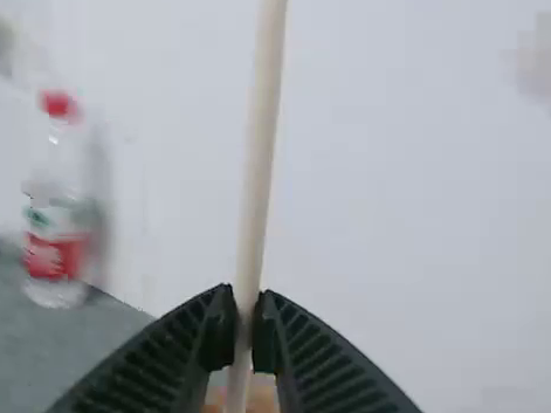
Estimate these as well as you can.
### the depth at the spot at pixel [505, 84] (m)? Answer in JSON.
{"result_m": 0.430}

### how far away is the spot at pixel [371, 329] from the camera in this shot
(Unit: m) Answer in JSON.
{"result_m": 0.537}

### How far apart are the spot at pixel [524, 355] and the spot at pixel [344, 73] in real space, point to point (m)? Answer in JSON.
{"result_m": 0.302}

